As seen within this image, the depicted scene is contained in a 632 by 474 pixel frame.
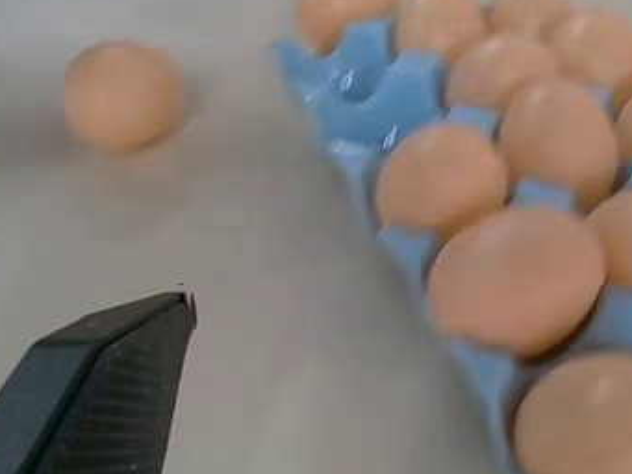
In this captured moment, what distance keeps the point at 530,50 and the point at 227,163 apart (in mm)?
129

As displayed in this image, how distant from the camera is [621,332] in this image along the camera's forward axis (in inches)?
7.33

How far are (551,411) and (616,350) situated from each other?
0.101 ft

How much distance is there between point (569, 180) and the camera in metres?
0.233

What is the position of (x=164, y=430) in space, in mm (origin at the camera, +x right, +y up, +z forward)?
(-19, -24, 94)

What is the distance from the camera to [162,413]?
9.4 centimetres

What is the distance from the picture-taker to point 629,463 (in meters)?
0.153

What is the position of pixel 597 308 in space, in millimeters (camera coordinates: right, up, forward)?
(77, -20, 193)

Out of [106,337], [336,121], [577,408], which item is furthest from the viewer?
[336,121]

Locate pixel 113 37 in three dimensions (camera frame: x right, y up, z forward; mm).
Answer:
(-101, 100, 388)

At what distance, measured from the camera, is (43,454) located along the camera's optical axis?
0.213ft

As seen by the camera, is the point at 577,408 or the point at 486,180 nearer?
the point at 577,408

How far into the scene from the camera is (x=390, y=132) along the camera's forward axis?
291 mm

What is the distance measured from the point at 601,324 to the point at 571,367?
2.5cm

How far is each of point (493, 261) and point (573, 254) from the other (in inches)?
0.86

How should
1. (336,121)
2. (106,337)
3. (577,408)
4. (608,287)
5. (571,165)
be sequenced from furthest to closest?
(336,121)
(571,165)
(608,287)
(577,408)
(106,337)

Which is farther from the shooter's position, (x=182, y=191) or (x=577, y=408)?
(x=182, y=191)

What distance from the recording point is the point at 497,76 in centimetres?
26.7

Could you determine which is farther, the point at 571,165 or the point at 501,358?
the point at 571,165

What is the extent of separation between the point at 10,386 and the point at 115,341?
0.011 meters

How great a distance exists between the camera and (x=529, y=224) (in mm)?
196

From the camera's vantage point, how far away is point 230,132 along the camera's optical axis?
1.069ft

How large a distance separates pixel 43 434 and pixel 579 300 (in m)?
0.154
